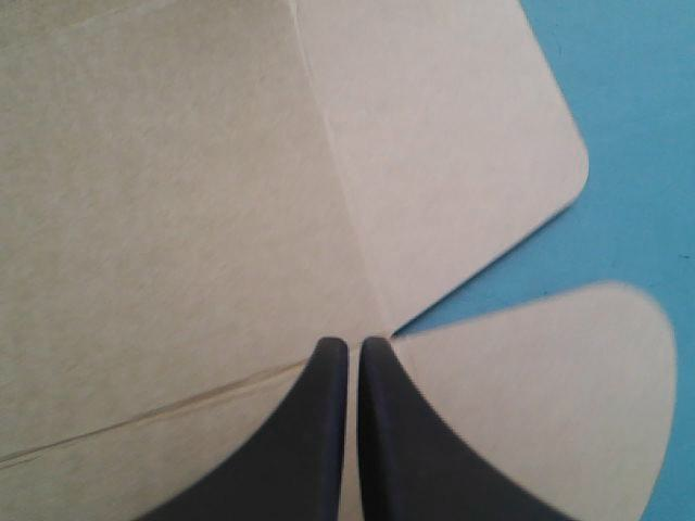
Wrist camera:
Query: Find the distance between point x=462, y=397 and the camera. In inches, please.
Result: 7.7
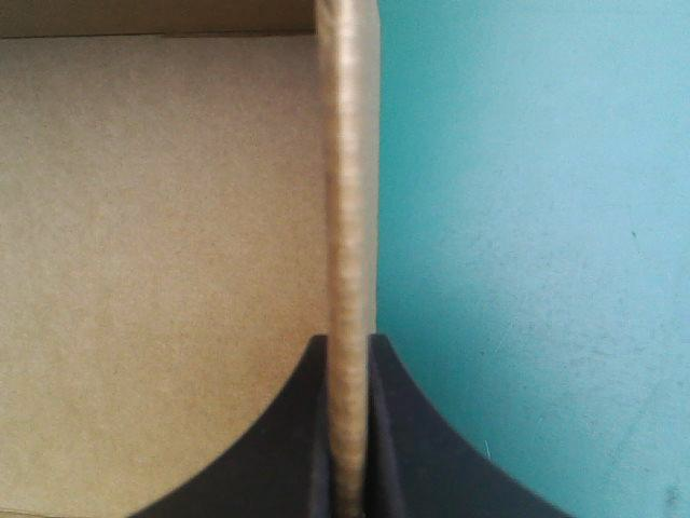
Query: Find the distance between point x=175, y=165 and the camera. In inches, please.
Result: 7.6
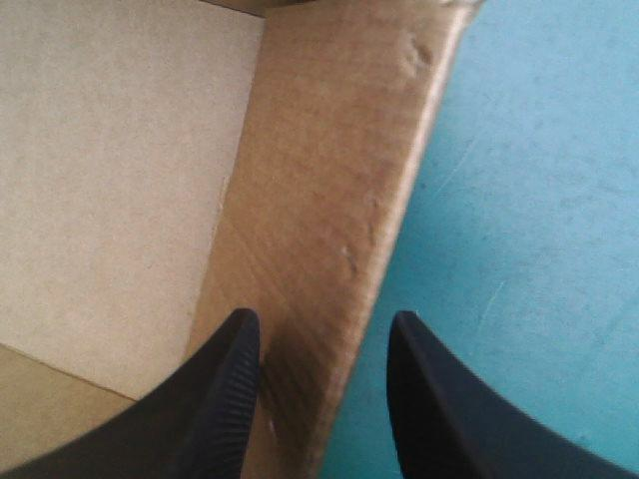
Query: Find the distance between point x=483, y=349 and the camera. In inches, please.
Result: 7.7
